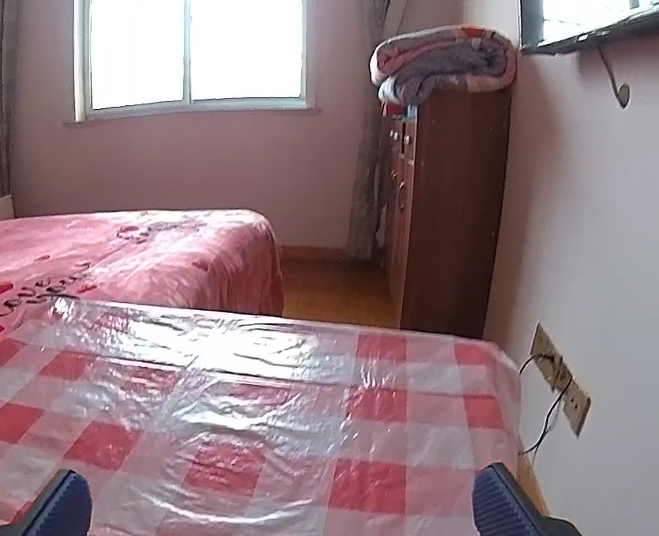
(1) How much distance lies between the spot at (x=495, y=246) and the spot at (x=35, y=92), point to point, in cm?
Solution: Roughly 280.3 cm.
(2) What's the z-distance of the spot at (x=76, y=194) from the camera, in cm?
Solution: Depth: 274.4 cm.
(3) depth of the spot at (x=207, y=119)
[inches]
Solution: Estimated at 103.7 in.
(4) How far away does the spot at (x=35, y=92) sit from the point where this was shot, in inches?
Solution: Roughly 101.0 in.
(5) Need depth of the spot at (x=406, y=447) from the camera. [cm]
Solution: It's about 38.8 cm away.
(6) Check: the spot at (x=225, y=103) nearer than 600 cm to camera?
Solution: yes
